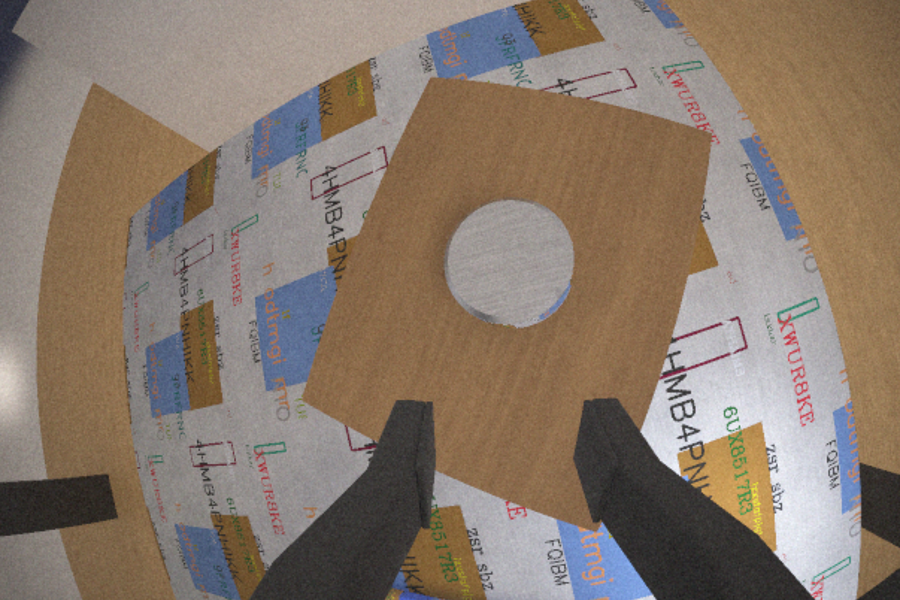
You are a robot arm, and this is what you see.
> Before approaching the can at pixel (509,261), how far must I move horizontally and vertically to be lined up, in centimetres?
right 1.6 cm and up 0.2 cm
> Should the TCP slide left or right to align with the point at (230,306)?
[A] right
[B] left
[B] left
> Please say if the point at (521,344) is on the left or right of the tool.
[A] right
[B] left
[A] right
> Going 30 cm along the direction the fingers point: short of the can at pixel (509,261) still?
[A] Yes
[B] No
[B] No
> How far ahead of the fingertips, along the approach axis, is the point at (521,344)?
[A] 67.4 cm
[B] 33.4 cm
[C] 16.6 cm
[C] 16.6 cm
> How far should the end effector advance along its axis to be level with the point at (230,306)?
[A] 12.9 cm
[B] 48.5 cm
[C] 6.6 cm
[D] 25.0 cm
[D] 25.0 cm
